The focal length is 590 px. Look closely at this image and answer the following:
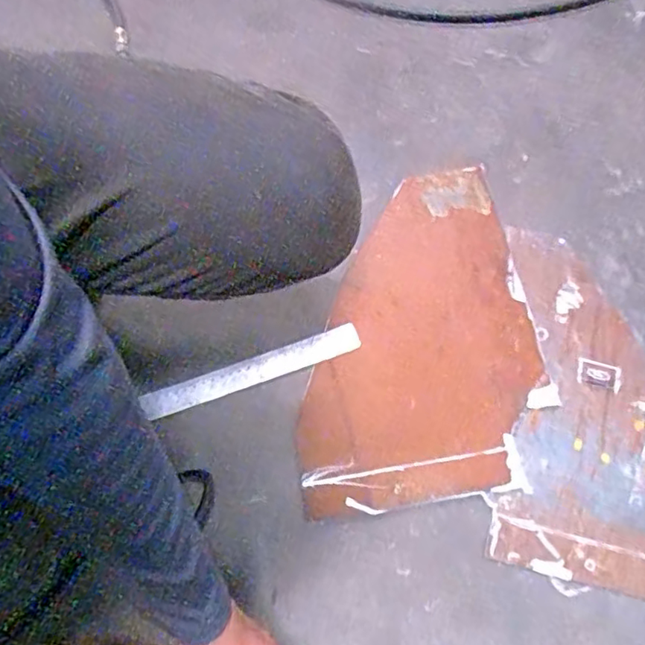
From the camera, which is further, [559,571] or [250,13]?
[250,13]

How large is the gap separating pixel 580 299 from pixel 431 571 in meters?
0.327

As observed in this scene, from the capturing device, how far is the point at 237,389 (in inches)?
24.10

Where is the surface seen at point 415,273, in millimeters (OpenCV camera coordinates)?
(103, -54, 647)

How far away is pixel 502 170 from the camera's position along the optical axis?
27.36 inches

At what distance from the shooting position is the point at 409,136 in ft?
2.378

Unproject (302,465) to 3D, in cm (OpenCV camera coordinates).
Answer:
(-2.0, 14.2, 58.6)

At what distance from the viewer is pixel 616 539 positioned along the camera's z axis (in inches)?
22.19

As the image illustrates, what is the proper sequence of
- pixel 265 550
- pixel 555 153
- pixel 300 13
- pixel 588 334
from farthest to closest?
pixel 300 13 > pixel 555 153 > pixel 588 334 > pixel 265 550

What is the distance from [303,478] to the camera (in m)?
0.581

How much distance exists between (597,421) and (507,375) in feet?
0.330

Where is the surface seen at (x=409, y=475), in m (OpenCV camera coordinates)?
(0.086, 0.151, 0.580)

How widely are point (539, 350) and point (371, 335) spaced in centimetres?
17.8

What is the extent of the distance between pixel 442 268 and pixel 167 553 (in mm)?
404

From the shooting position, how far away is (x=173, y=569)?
0.405m

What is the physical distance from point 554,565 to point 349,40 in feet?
2.137

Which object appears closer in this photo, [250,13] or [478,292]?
[478,292]

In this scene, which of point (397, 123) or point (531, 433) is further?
point (397, 123)

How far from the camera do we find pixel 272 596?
1.773ft

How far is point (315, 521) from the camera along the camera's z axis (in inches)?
22.25

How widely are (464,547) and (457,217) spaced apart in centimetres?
35.1

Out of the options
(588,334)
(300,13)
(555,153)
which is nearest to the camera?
(588,334)

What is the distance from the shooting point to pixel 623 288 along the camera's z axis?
0.646 meters
